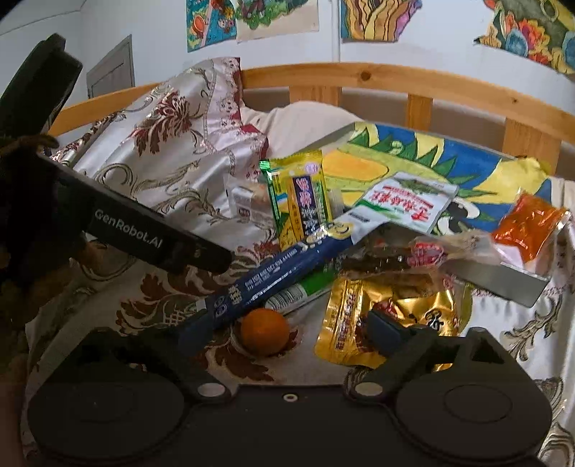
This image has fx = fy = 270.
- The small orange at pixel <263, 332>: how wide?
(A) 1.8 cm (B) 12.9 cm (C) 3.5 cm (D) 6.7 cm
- C
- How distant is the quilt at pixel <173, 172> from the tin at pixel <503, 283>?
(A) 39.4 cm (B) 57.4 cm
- A
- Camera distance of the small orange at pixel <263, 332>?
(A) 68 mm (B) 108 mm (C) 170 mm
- C
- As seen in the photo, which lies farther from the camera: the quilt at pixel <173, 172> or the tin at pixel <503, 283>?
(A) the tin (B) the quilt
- B
